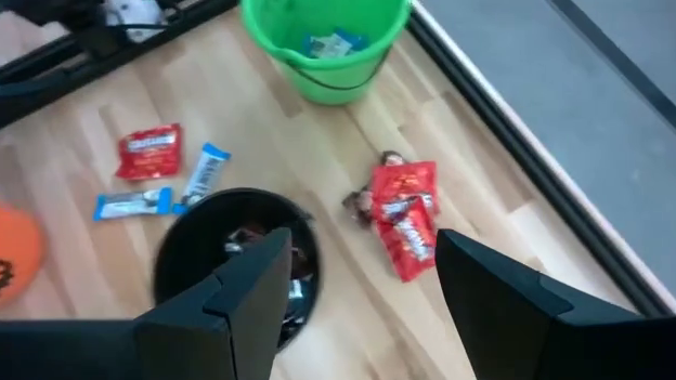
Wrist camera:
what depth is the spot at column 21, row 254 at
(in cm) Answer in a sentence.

The range from the camera to the spot at column 21, row 254 is 38.3 centimeters.

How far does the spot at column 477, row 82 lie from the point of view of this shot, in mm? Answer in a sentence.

The spot at column 477, row 82 is at a depth of 442 millimeters.

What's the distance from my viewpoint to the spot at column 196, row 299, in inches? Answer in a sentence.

From where the picture was taken, the spot at column 196, row 299 is about 2.5 inches away.

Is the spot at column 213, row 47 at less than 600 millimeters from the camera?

Yes

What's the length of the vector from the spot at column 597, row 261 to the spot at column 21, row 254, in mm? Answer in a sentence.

The spot at column 597, row 261 and the spot at column 21, row 254 are 639 millimeters apart.

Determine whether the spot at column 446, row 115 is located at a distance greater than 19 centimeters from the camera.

Yes

